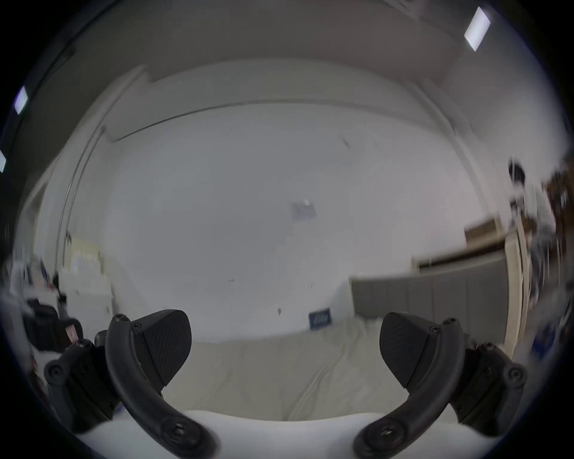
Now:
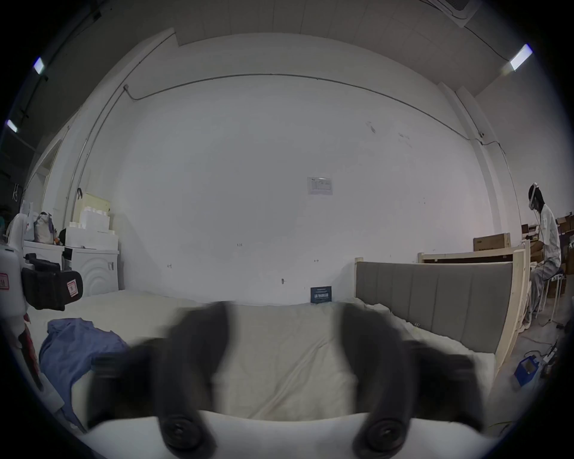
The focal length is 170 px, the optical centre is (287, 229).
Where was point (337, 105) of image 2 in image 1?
[310, 126]
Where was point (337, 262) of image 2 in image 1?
[331, 283]
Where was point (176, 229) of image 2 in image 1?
[166, 270]
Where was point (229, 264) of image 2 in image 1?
[223, 300]
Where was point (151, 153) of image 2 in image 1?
[133, 194]
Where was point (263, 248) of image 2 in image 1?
[255, 281]
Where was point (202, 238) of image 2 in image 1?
[194, 277]
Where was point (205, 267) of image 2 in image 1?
[200, 306]
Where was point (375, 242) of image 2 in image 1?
[366, 256]
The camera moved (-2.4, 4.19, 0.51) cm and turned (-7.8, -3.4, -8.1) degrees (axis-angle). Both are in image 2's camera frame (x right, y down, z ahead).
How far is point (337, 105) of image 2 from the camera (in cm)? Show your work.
In image 1: (310, 126)
Lens distortion: too large to triangulate
Depth by eye: about 162.4 cm
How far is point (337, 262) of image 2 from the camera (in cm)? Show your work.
In image 1: (331, 283)
Lens distortion: small
Corrected for the turn = (331, 283) rotated by (7.8, 3.4, 8.1) degrees = (334, 265)
Disparity in x = 334 - 337 = -3 px, too small to triangulate
Depth by eye: about 134.1 cm
